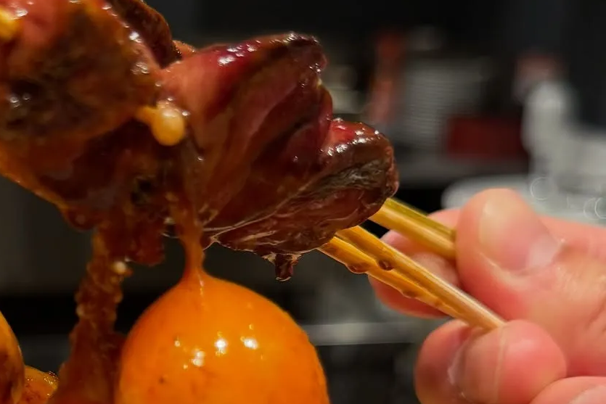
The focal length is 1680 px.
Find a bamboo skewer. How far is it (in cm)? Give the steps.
Pixel: (413, 277)
Endpoints: (337, 236), (498, 327)
Apparent size = sqrt((498 - 337)^2 + (327 - 236)^2) = 185 px
True size: about 2.8 cm
Depth = focal length * true size / apparent size = 1680 * 2.8 / 185 = 25.4 cm
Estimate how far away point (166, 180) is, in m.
0.213
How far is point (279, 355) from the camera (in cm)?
21.1
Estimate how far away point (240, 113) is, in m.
0.210
